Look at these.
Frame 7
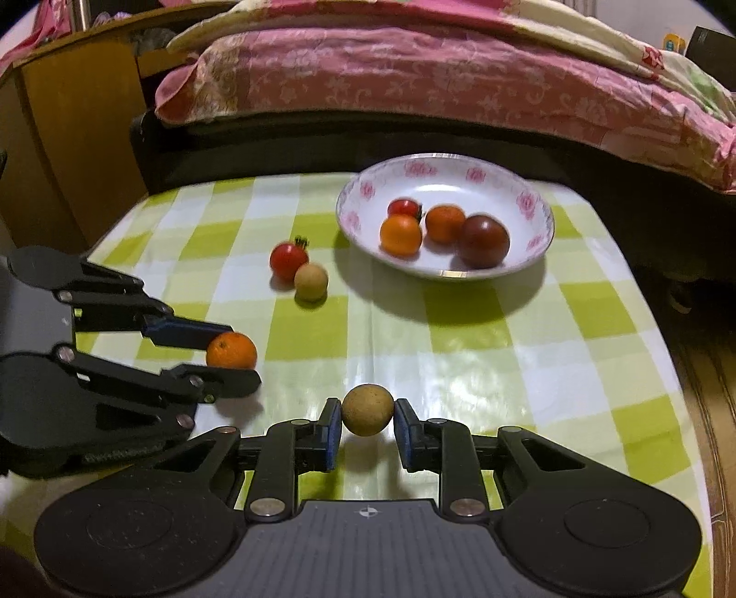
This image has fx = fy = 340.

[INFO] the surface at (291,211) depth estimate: 0.326m
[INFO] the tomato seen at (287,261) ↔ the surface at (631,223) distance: 0.432m
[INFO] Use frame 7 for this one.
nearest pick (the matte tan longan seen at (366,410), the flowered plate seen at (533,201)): the matte tan longan
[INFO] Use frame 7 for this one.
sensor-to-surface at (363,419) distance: 0.135m
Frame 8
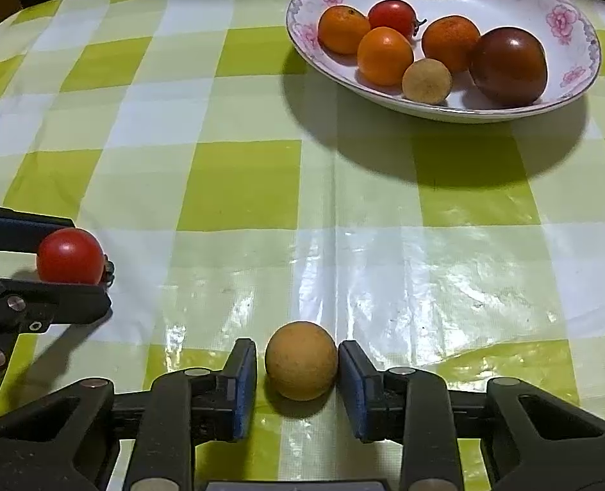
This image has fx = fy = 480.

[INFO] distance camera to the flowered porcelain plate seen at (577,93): 0.191m
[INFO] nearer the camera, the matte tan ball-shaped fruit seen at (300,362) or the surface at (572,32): the matte tan ball-shaped fruit seen at (300,362)
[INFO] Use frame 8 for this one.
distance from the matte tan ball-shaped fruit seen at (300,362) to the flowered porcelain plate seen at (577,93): 0.178m
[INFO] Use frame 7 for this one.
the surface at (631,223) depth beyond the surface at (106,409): 0.261m
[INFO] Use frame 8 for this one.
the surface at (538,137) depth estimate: 0.224m
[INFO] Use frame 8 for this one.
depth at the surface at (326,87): 0.260m
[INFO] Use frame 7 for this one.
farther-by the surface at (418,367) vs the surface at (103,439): 0.134m
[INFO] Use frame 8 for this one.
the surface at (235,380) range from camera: 0.108m
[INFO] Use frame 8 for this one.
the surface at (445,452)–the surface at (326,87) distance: 0.229m
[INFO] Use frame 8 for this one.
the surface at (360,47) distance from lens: 0.237m
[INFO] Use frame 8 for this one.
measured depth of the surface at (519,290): 0.179m
